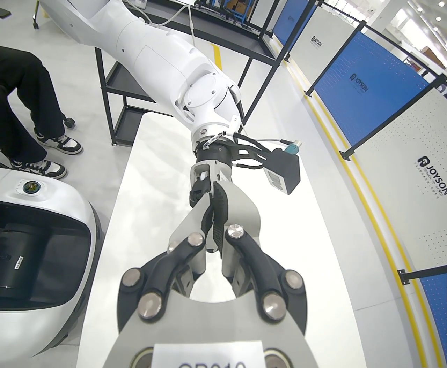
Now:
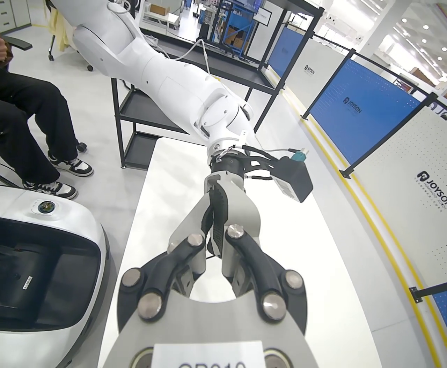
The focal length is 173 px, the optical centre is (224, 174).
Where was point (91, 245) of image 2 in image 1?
[80, 225]
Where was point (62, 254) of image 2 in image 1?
[52, 235]
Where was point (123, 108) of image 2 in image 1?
[109, 79]
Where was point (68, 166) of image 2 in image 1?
[56, 143]
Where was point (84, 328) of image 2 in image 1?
[77, 305]
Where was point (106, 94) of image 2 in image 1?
[93, 64]
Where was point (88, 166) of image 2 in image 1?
[77, 143]
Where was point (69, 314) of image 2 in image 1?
[62, 292]
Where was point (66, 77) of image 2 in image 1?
[51, 47]
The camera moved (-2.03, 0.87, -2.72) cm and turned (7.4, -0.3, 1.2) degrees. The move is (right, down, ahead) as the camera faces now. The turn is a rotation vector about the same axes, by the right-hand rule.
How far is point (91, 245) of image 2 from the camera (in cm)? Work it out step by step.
Same point in image 1: (80, 225)
Lens distortion: too large to triangulate
Depth by eye ~ 48.2 cm
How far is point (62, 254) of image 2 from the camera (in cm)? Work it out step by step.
Same point in image 1: (52, 235)
Lens distortion: too large to triangulate
Depth by eye ~ 46.5 cm
